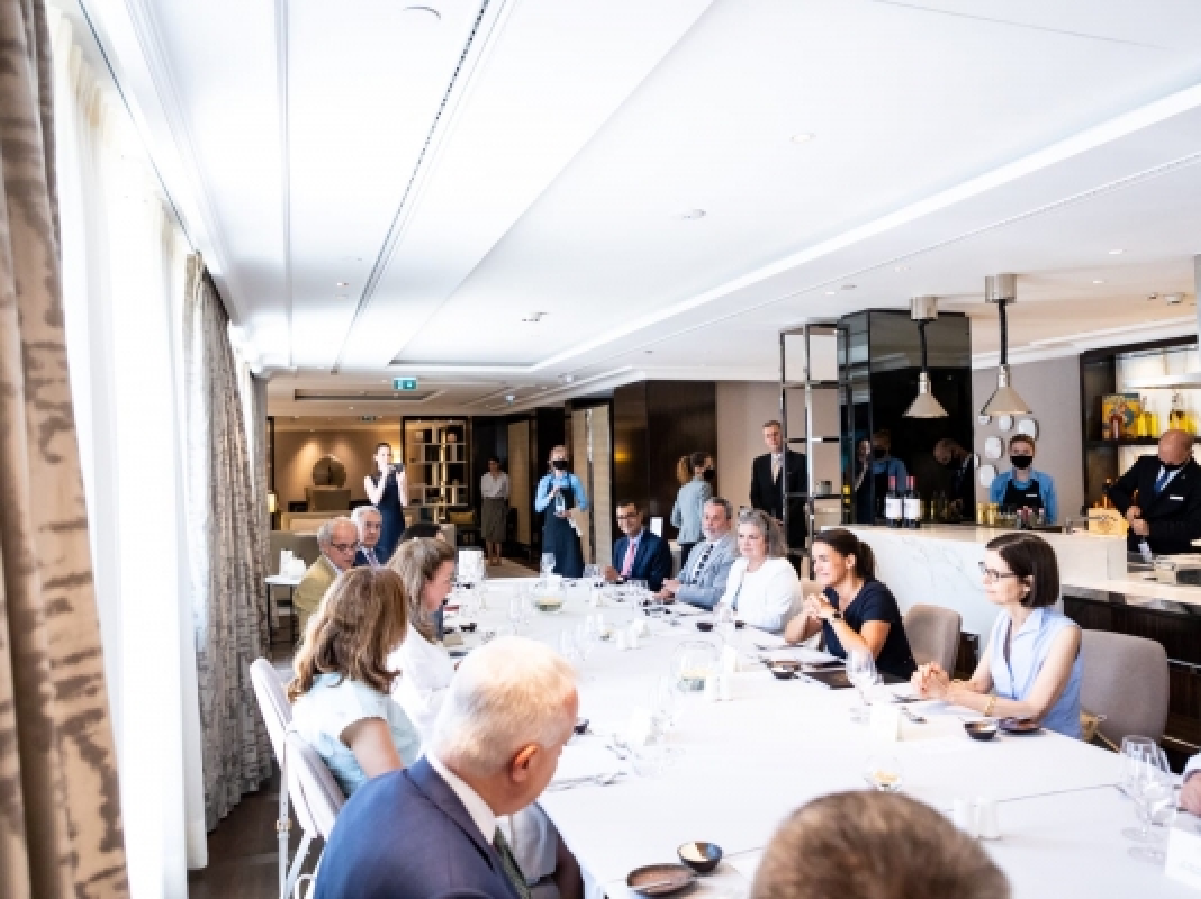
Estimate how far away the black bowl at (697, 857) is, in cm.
176.4
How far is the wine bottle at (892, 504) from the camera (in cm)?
649.6
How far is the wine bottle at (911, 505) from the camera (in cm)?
641.0
